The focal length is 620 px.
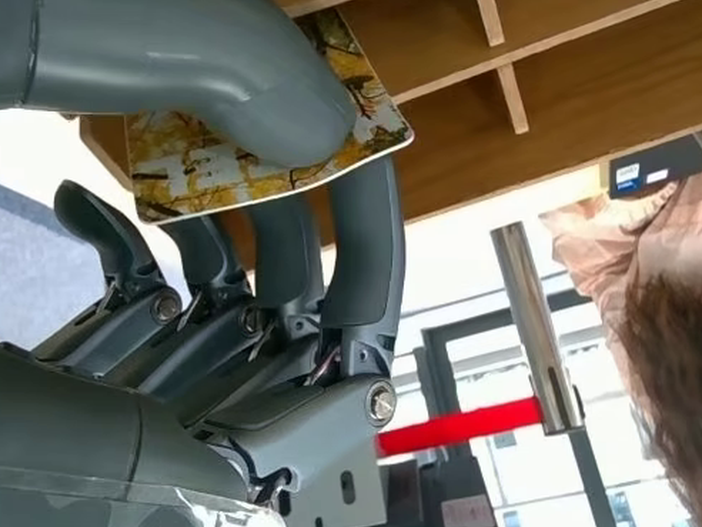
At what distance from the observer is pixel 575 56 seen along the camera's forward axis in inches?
7.03

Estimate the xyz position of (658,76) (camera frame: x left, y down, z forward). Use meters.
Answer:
(-0.083, -0.051, 0.168)

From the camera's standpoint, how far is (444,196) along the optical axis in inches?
7.27

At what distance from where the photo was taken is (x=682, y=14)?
0.17 metres

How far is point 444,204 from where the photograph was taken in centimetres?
18.4

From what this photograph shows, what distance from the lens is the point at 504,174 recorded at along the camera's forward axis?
0.585 feet

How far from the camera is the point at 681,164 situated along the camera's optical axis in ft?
1.52

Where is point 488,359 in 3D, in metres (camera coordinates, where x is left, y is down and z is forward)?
(-0.690, 0.483, 3.119)

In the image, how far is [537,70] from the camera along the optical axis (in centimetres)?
18.2

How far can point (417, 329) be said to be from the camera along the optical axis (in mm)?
3162

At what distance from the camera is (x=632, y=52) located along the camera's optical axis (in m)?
0.17
